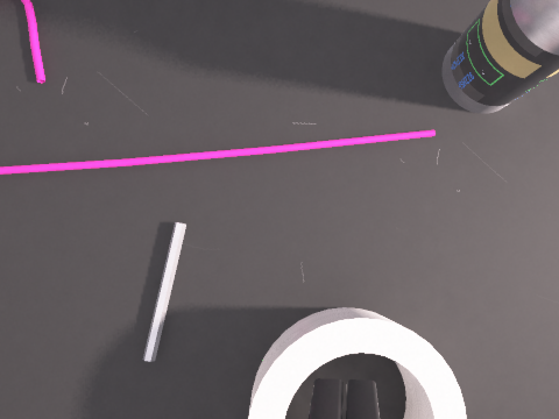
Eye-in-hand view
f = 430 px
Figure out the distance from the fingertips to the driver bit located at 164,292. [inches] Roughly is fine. 6 in
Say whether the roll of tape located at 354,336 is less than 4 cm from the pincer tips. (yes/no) No
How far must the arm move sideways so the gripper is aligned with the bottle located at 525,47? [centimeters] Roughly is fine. Right by 9 cm
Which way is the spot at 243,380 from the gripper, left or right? Left
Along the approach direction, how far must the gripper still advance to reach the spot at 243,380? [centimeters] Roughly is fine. 11 cm
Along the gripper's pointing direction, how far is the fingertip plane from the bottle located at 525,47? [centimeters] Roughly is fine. 10 cm
